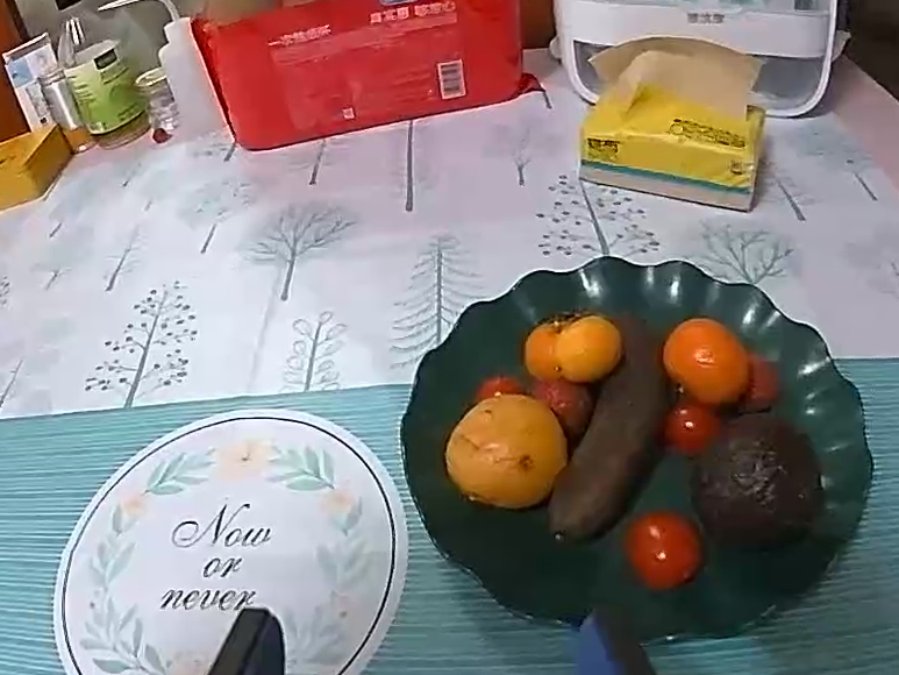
Query: In which direction, leftward or rightward from the camera, would a sideways sweep of the dark avocado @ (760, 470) bring it into contact with the brown elongated fruit @ (611, 460)?
a) leftward b) rightward
Result: a)
Query: Loading items starting from the right side of the image, is the large yellow fruit @ (507, 449) loaded after or before the dark avocado?
a) before b) after
Result: b)
Query: Suppose the photo fades out column by column, beginning on the right. Is the brown elongated fruit @ (611, 460) gone before the middle of the picture?
a) yes b) no
Result: a)
